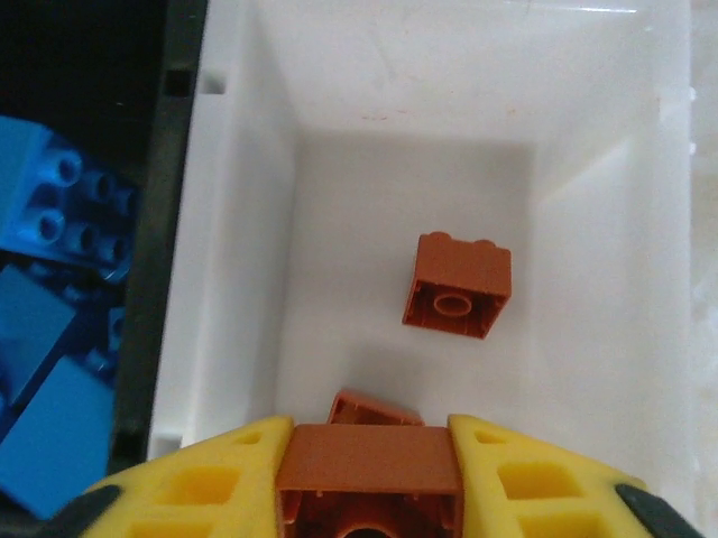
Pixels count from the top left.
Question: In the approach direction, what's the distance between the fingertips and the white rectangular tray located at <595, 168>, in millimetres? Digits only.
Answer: 61

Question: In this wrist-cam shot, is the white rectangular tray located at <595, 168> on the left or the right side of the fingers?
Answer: right

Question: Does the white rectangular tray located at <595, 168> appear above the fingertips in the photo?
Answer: yes

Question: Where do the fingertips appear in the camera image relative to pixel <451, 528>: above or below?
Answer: above

